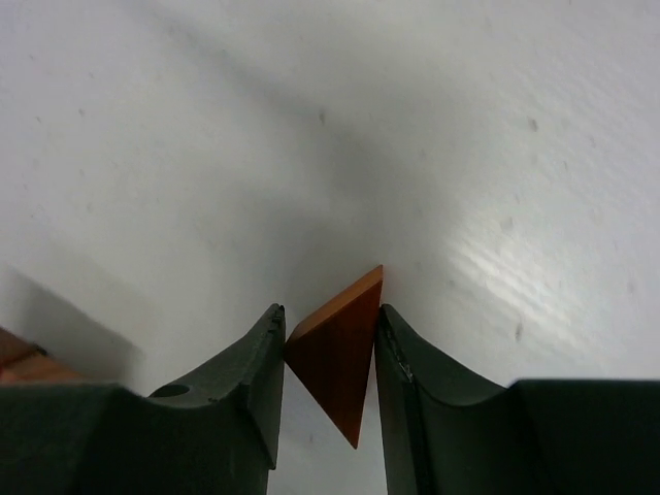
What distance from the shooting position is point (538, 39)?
132 mm

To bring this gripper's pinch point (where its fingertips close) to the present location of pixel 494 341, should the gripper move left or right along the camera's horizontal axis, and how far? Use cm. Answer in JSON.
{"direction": "right", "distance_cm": 6.1}

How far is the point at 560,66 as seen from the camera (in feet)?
0.432

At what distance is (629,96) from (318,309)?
12.7cm

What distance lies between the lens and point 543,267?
5.59 inches

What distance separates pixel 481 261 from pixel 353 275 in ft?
0.153

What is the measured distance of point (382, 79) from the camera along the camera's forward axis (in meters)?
0.142

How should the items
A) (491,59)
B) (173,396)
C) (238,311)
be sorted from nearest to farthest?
(173,396)
(491,59)
(238,311)

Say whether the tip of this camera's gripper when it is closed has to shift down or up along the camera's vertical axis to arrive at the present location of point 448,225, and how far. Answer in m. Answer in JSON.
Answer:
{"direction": "up", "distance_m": 0.032}

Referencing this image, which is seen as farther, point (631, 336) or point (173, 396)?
point (631, 336)

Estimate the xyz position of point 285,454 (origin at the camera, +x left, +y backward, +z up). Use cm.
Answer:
(2.1, -17.1, -8.6)

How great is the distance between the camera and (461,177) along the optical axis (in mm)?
142

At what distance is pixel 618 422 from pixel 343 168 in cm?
12.6

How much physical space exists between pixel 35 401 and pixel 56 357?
0.609 feet

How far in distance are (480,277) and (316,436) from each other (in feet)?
0.304

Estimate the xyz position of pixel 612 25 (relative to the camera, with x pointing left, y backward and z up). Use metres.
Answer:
(-0.088, -0.127, 0.071)

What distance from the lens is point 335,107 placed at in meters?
0.146

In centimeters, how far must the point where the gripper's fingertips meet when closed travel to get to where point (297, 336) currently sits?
2.0

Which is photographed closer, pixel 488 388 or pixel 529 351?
pixel 488 388

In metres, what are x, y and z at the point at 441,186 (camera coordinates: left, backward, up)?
(-0.038, -0.144, 0.023)

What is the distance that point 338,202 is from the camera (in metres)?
0.151

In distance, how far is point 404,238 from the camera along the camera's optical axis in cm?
14.9

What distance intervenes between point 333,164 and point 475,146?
0.050 metres

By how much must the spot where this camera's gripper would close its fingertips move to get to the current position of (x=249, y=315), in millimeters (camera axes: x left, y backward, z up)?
(33, -15, -3)

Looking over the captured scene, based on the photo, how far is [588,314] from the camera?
142mm

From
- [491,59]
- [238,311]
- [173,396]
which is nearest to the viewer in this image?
[173,396]

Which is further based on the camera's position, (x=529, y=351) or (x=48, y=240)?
(x=48, y=240)
